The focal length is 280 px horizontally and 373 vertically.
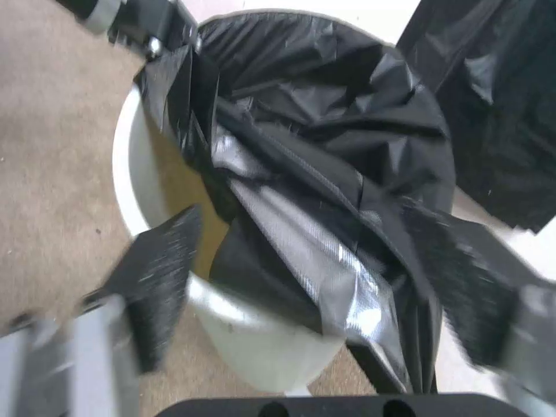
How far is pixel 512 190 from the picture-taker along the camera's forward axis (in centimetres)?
40.6

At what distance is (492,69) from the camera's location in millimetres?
374

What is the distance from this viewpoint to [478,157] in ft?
1.348

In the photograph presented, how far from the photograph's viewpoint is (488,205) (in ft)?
1.405

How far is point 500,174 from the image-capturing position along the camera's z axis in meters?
0.404

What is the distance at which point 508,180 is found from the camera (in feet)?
1.322

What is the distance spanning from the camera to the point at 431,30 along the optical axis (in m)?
0.443

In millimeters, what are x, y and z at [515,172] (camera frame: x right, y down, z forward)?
(337, -39, 395)

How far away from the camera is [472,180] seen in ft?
1.399

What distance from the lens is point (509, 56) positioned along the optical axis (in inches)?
14.19
